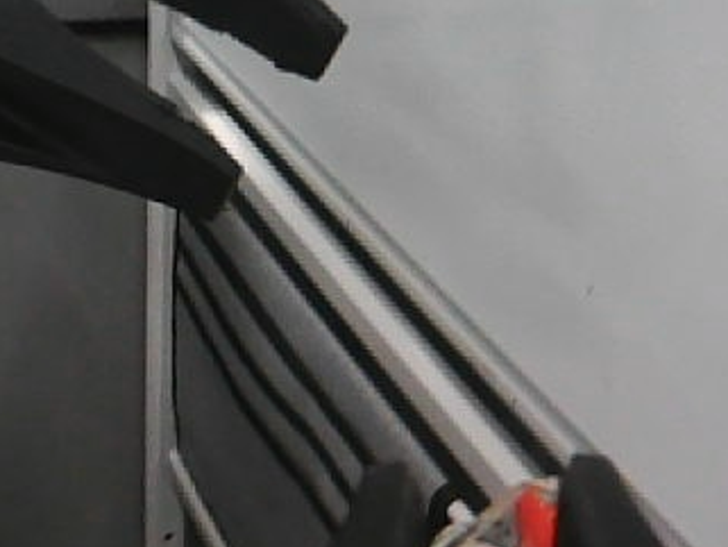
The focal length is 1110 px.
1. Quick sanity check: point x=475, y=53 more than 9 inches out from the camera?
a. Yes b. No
a.
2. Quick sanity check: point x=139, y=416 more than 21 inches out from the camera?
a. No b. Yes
b.
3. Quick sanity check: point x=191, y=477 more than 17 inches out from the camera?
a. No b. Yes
b.
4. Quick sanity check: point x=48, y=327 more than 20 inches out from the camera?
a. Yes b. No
a.
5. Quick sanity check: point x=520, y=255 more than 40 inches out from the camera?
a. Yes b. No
b.
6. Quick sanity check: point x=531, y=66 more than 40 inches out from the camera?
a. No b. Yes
a.
